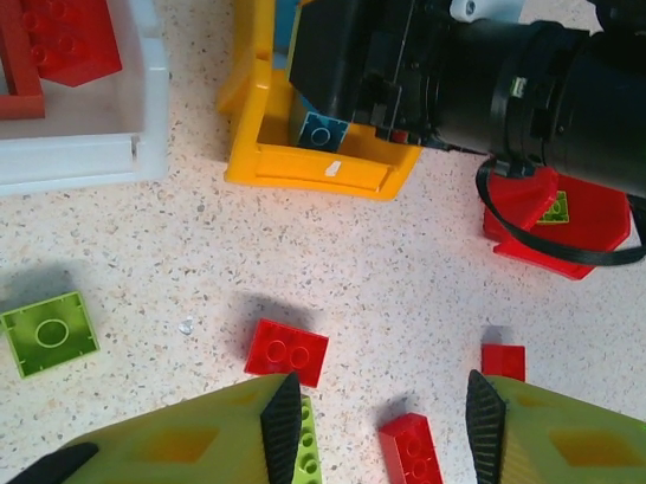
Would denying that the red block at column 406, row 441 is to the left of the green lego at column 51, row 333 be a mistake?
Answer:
no
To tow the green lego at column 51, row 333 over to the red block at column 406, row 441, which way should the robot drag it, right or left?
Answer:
right
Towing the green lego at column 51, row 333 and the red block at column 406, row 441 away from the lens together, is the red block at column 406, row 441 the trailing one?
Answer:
no
